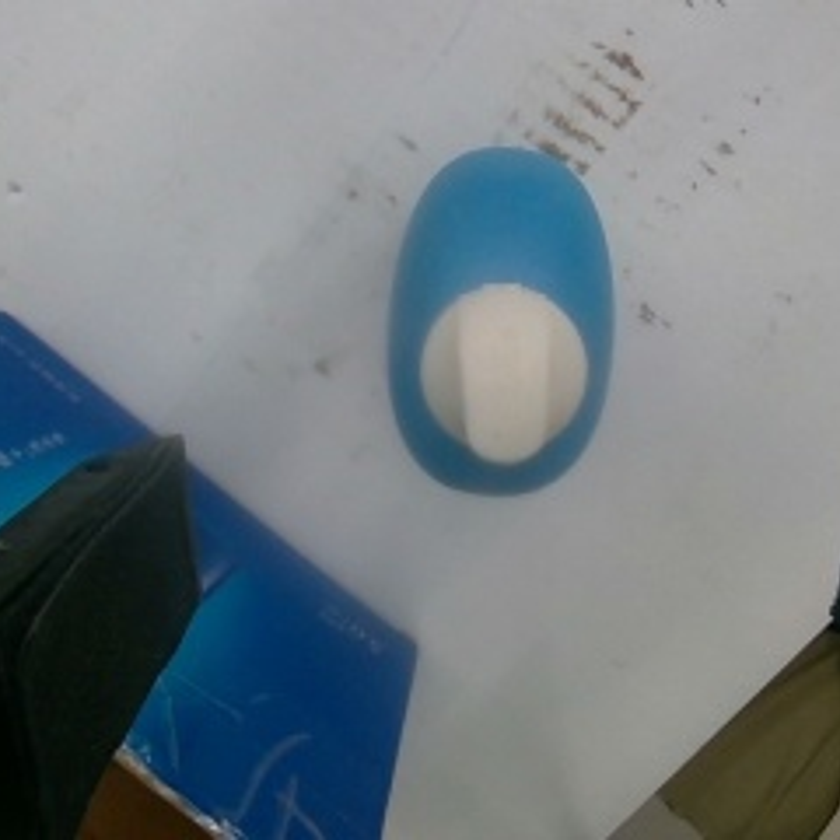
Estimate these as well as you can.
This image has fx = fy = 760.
* **3D dist the blue bottle @ (498, 306) to the white cap @ (505, 365):** 0.013m.
* **the white cap @ (505, 365)_width:** 0.032m.
